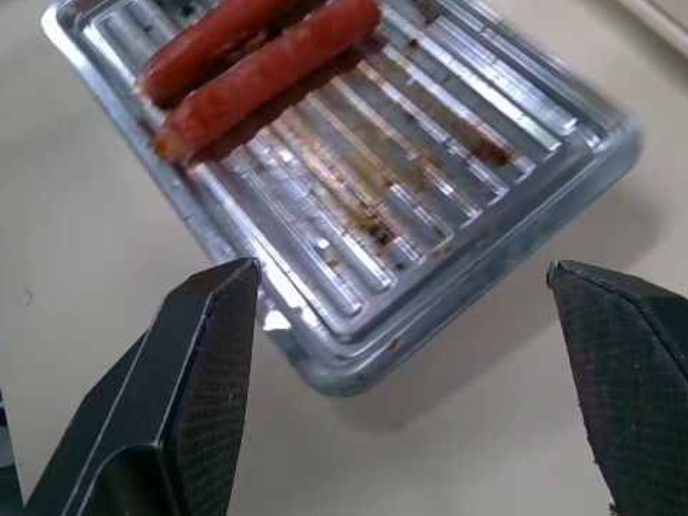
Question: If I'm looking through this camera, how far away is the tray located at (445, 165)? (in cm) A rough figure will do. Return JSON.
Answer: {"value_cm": 23}

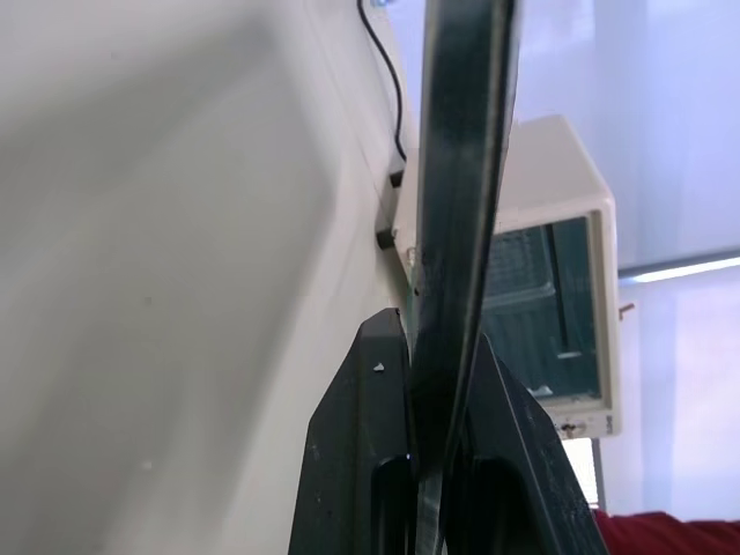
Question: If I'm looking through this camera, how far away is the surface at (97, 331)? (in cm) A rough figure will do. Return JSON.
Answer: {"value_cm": 12}

